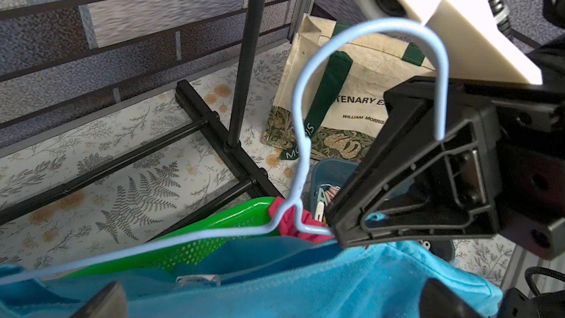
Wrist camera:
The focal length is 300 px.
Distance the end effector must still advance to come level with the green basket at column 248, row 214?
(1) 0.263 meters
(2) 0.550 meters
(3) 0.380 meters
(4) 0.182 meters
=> (1) 0.263 meters
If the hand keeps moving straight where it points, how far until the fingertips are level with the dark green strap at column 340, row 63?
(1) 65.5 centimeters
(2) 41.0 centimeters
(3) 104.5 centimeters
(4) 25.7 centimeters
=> (2) 41.0 centimeters
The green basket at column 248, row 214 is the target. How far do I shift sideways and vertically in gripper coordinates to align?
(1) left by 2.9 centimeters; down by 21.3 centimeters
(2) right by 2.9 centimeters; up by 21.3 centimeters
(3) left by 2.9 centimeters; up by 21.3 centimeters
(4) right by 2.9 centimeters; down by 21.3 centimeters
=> (1) left by 2.9 centimeters; down by 21.3 centimeters
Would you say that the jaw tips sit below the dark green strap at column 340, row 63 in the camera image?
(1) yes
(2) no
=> (1) yes
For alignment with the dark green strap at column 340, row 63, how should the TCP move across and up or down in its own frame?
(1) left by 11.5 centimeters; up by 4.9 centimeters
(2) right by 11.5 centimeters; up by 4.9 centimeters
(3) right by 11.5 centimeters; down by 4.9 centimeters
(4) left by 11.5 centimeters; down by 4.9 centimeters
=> (3) right by 11.5 centimeters; down by 4.9 centimeters
